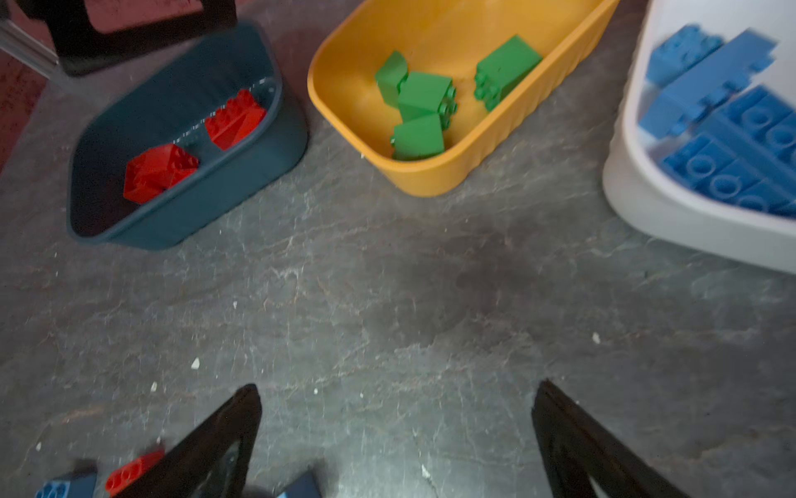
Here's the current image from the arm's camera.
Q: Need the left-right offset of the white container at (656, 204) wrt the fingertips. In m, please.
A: right by 0.147 meters
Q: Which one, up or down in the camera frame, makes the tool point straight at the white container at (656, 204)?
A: up
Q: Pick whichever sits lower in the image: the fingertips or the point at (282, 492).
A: the point at (282, 492)
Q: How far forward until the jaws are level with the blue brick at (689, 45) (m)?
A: ~0.169 meters
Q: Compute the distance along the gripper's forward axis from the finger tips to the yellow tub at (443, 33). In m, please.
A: ~0.285 meters
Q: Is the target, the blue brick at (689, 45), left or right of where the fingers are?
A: right
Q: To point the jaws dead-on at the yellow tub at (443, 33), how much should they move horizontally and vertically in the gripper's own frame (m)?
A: right by 0.056 meters, up by 0.137 meters
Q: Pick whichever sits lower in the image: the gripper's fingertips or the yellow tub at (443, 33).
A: the gripper's fingertips
